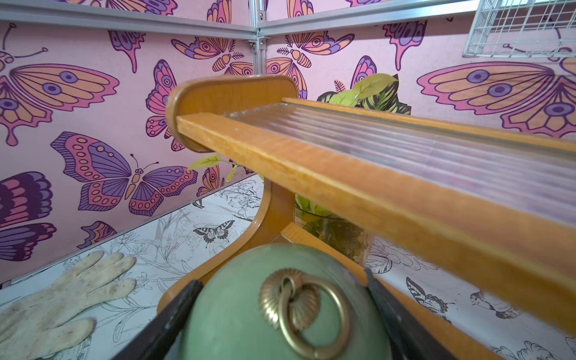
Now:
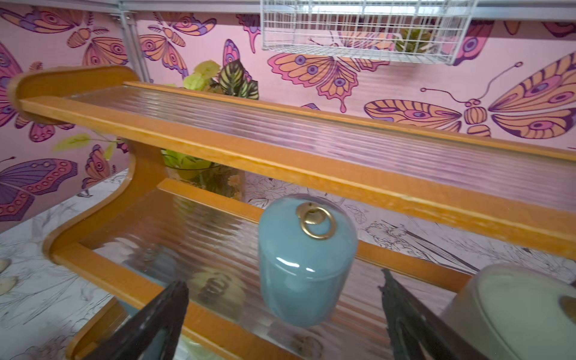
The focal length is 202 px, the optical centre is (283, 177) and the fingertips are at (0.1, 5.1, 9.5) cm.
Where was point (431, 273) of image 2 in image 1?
out of view
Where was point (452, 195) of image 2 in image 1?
out of view
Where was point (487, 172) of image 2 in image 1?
out of view
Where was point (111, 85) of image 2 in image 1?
[270, 102]
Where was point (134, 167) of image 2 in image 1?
[266, 208]
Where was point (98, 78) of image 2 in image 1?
[259, 92]
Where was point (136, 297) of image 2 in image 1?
out of view
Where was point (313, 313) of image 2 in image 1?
out of view
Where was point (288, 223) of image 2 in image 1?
out of view
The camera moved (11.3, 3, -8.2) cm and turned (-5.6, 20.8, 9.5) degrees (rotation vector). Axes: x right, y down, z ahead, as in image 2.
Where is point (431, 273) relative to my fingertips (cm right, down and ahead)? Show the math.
Same point in image 1: out of view, so can't triangulate
Estimated depth ≈ 21.1 cm
Right of the camera ≈ 15.6 cm
Down from the camera ≈ 9.4 cm
Offset = (right, down, depth) - fingertips = (15.6, 9.4, 21.1) - (0.1, 5.1, 9.5) = (15.5, 4.3, 11.6) cm
Between the fingers? no
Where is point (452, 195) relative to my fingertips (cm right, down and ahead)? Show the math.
Same point in image 1: out of view, so can't triangulate
Estimated depth ≈ 9.1 cm
Right of the camera = (x - centre x) × depth / focal length = (452 - 283) × 9.1 / 202 = 7.6 cm
Down from the camera = (y - centre y) × depth / focal length = (195 - 177) × 9.1 / 202 = 0.8 cm
Offset = (right, down, depth) - fingertips = (7.6, 0.8, 9.1) - (0.1, 5.1, 9.5) = (7.5, -4.3, -0.4) cm
Between the fingers? no
